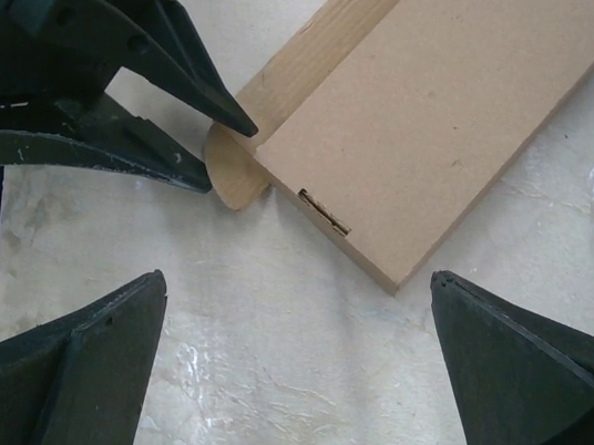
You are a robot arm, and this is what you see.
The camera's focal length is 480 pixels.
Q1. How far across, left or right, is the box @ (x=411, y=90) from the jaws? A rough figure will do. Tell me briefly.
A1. The arm's lateral step to align the jaws with the box @ (x=411, y=90) is 2 inches right.

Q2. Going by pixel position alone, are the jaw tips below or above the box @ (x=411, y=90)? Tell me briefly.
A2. The jaw tips appear below the box @ (x=411, y=90) in the picture.

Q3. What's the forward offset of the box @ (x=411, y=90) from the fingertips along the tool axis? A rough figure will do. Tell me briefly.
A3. Along the tool axis, the box @ (x=411, y=90) sits beyond the tool tip by 4 inches.

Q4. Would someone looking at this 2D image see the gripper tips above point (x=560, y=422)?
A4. Yes.

